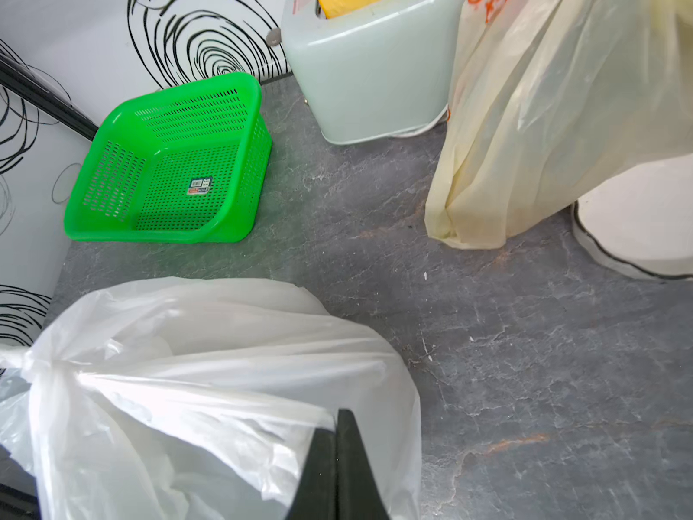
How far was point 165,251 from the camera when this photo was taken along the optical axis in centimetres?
52.2

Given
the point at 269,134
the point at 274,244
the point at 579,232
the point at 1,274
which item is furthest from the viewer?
the point at 1,274

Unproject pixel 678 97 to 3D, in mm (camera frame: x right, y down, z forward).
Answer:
(165, -75, 149)

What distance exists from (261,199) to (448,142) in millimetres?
322

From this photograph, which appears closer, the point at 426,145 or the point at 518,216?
the point at 518,216

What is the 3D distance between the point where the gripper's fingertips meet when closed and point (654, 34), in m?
0.22

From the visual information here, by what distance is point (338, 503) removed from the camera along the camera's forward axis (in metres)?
0.06

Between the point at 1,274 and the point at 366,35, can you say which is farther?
the point at 1,274

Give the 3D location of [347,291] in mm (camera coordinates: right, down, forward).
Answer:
(1, 39, 386)

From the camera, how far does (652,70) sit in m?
0.15

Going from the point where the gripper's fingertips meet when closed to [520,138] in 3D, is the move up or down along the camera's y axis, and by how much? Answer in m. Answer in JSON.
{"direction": "up", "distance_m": 0.126}

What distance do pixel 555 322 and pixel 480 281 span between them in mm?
78

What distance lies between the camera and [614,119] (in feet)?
0.55

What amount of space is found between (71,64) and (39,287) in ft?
1.52

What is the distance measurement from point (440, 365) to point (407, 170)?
0.24m

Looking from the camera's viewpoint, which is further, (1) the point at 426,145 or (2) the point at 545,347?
(1) the point at 426,145

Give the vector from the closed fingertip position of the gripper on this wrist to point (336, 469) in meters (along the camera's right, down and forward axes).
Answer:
(0.000, -0.004, -0.026)

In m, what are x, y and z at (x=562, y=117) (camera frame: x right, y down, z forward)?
(0.130, -0.080, 0.179)

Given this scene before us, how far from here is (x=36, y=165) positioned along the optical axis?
0.64 metres

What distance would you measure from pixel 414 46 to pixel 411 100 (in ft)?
0.20

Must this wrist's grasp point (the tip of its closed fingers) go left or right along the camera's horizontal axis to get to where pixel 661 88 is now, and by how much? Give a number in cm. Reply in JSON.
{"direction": "right", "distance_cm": 16.0}

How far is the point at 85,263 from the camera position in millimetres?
590

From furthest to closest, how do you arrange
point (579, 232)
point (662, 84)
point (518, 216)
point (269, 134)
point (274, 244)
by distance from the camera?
point (269, 134), point (274, 244), point (579, 232), point (518, 216), point (662, 84)

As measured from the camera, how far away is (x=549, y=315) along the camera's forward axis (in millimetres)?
306

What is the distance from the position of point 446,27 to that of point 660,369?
0.35 meters

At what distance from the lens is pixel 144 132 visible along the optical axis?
1.869 feet

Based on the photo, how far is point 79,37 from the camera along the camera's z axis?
548 mm
